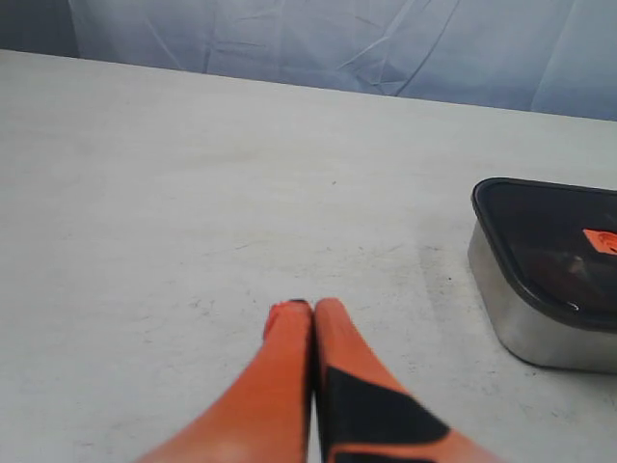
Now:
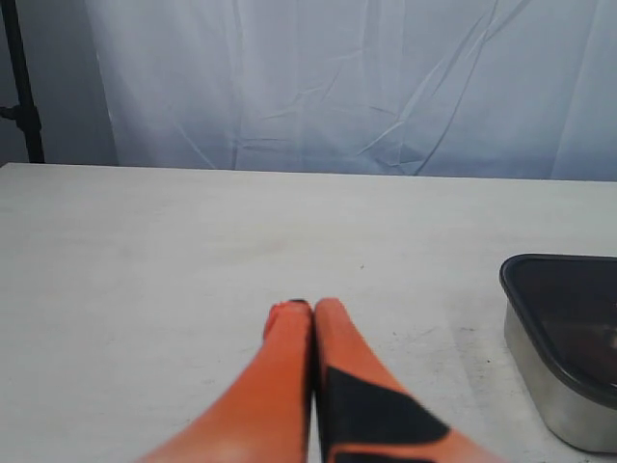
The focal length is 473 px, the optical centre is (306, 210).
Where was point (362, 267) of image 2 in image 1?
[334, 183]
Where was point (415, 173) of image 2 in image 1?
[396, 93]
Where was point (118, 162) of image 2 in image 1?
[78, 53]
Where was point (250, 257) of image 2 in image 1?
[219, 164]
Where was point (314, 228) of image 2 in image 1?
[288, 140]
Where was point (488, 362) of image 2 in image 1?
[449, 279]
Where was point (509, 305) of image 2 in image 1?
[478, 226]
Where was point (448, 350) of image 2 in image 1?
[412, 267]
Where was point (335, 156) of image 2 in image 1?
[314, 69]
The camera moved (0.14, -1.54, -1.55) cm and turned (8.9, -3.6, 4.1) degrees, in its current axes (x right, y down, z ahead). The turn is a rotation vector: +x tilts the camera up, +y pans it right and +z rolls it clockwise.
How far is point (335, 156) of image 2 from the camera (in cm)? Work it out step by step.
In image 1: (314, 69)
Lens distortion: small
Without the rotation = (314, 69) rotated by (-8.9, 3.6, -4.1) degrees = (336, 145)
Parallax in y = 145 - 156 = -11 px
Pixels from centre = 145 - 210 = -65 px
Depth = (focal length * move down - pixels from centre * move ahead) / parallax = (473 * (-1.54) - (-65) * (-1.55)) / (-11) = (-728.42 - 100.75) / (-11) = -829.17 / (-11) = 75.4 cm
